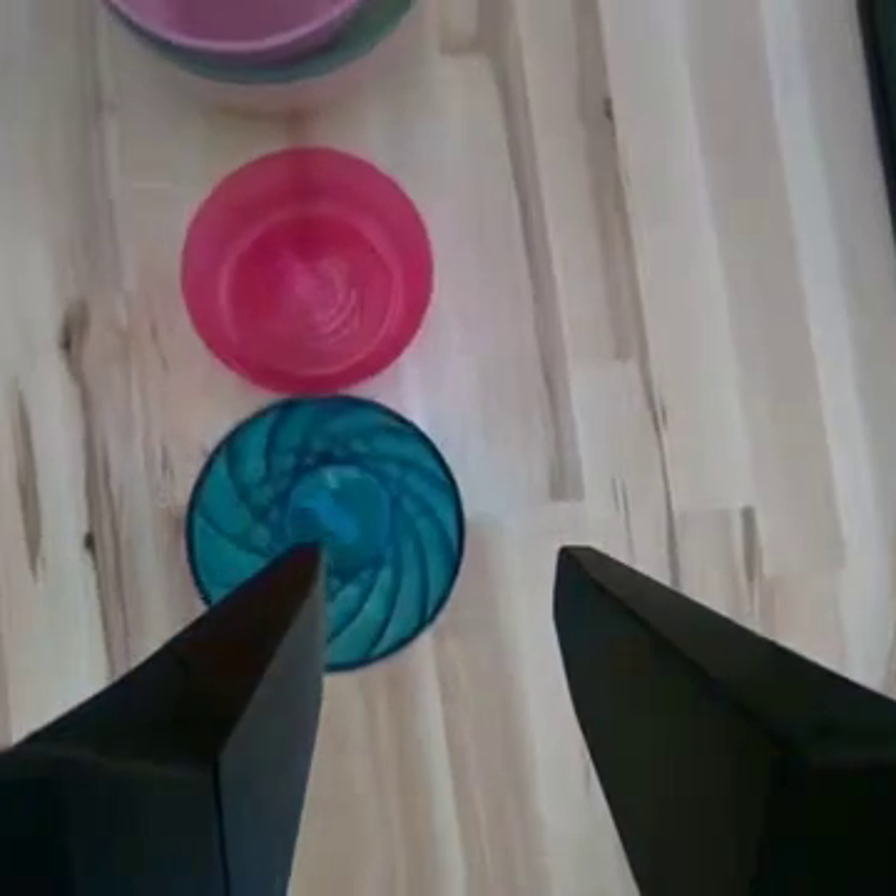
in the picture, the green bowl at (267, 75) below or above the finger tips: above
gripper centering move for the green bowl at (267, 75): 6.2 cm to the left, then 8.9 cm up
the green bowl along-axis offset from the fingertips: 33.6 cm
